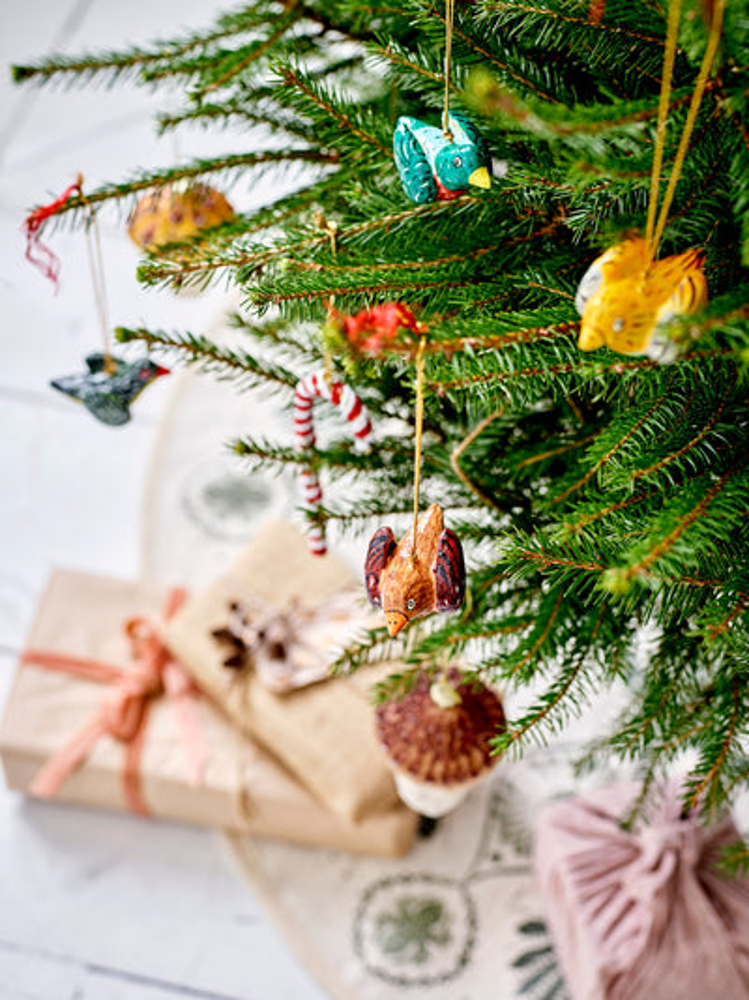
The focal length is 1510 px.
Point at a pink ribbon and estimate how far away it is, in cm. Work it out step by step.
Position in the image: (126, 706)
Edges: (51, 796), (186, 594)
Size in pixels = √((186 − 51)² + (796 − 594)²) = 243 px
Real size ≈ 15.8 cm
Distance from the camera = focal length × real size / size in pixels = 1510 × 15.8 / 243 = 98.2 cm
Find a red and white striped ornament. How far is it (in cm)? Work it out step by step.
Position in the image: (308, 437)
Edges: (313, 555), (324, 373)
Size in pixels = √((324 − 313)² + (555 − 373)²) = 182 px
Real size ≈ 8.1 cm
Distance from the camera = focal length × real size / size in pixels = 1510 × 8.1 / 182 = 67.2 cm
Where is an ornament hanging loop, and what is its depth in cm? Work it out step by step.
Position in the image: (418, 439)
Edges: (414, 562), (422, 336)
Size in pixels = √((422 − 414)² + (562 − 336)²) = 226 px
Real size ≈ 9.0 cm
Distance from the camera = focal length × real size / size in pixels = 1510 × 9.0 / 226 = 60.1 cm
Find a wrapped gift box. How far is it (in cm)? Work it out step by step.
Position in the image: (304, 712)
Edges: (233, 566), (360, 817)
Size in pixels = √((360 − 233)² + (817 − 566)²) = 281 px
Real size ≈ 17.7 cm
Distance from the camera = focal length × real size / size in pixels = 1510 × 17.7 / 281 = 95.1 cm
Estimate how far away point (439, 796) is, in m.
0.823
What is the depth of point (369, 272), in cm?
60.0
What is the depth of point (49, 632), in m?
1.017
